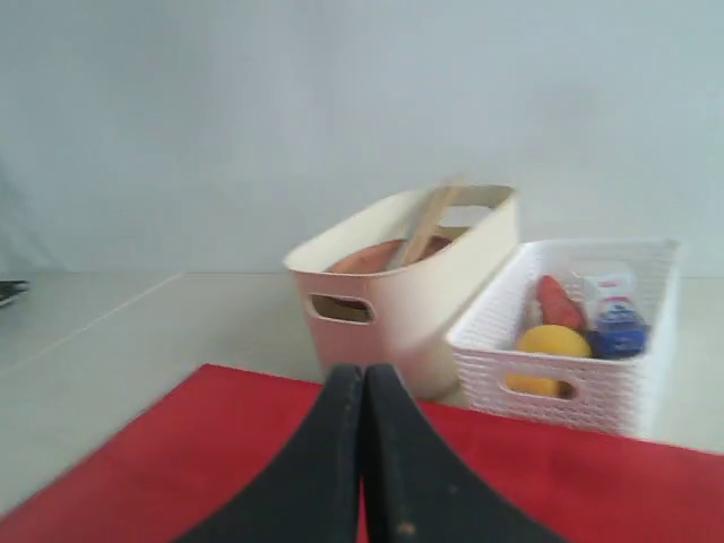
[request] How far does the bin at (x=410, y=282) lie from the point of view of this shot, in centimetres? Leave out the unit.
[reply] 46.8
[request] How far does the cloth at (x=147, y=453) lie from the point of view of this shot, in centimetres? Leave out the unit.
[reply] 52.6
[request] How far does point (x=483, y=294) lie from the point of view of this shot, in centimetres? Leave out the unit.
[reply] 51.0
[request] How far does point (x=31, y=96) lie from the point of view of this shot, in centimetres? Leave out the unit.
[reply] 116.4
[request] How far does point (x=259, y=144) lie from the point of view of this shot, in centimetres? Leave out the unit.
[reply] 88.1
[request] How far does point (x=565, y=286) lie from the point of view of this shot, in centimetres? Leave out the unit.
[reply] 58.5
